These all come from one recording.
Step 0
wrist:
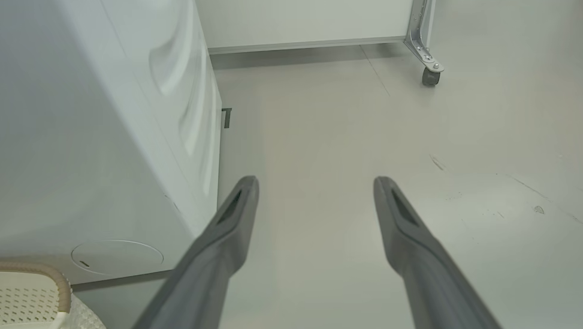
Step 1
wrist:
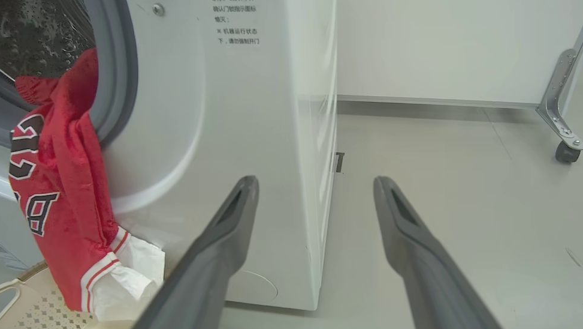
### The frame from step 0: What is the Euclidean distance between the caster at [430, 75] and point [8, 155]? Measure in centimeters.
84.6 cm

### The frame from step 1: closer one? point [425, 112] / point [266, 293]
point [266, 293]

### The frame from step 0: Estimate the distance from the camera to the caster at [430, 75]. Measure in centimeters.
78.6 cm

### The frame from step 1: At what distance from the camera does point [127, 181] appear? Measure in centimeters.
33.1 cm

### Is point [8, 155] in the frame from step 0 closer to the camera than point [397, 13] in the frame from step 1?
yep

